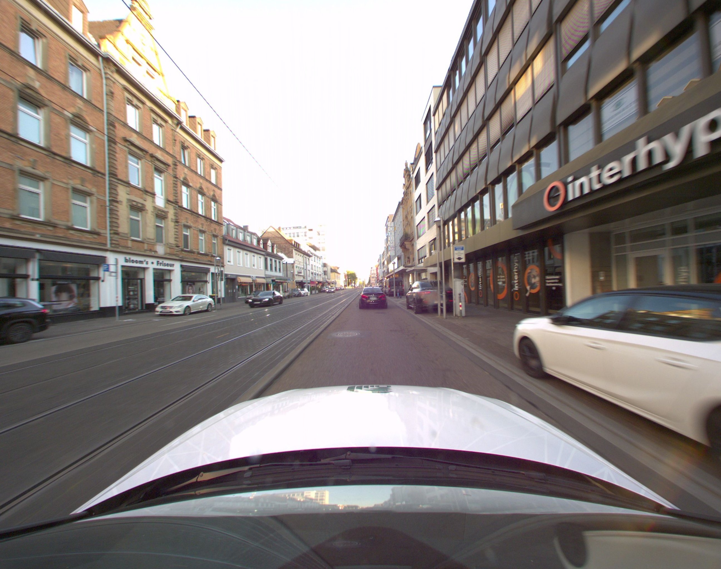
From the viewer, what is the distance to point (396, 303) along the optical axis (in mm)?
24072

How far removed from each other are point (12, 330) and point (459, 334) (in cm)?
1492

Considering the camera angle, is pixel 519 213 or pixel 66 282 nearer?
pixel 519 213

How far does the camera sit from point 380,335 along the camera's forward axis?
27.4ft

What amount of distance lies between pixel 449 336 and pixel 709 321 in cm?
602

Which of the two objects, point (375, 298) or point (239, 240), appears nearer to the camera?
point (375, 298)

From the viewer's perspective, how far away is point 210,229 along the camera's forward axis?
28.5 m

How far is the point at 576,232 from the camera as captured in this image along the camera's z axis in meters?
8.95

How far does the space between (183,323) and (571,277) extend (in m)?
16.8

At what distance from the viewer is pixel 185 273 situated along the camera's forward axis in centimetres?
2544

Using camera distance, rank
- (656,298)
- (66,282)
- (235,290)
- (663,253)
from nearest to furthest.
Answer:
(656,298) → (663,253) → (66,282) → (235,290)

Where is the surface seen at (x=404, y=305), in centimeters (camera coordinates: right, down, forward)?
(293, 169, 2021)

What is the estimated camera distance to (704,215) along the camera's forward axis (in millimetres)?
6531

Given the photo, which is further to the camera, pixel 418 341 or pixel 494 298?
pixel 494 298

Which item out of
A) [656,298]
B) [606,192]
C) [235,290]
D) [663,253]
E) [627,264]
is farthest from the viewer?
[235,290]

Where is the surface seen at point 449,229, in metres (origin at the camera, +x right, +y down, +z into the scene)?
(6.88, -4.31, 22.03)

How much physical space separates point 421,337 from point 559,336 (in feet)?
14.6

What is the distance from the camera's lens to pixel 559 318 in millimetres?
3758

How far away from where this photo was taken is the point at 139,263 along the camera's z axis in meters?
19.3

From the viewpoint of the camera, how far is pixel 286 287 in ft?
180

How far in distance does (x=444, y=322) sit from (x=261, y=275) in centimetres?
3670

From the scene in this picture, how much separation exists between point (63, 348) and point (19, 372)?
385 cm

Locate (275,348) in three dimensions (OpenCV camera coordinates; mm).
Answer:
(-2165, 1567, 6500)
